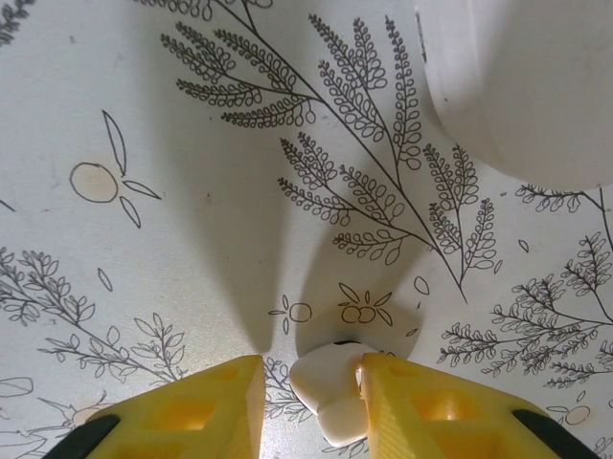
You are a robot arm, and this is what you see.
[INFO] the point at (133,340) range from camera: 3 in
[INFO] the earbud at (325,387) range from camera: 3 in
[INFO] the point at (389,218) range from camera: 3 in
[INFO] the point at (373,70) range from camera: 3 in
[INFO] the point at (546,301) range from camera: 4 in
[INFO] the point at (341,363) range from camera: 4 in
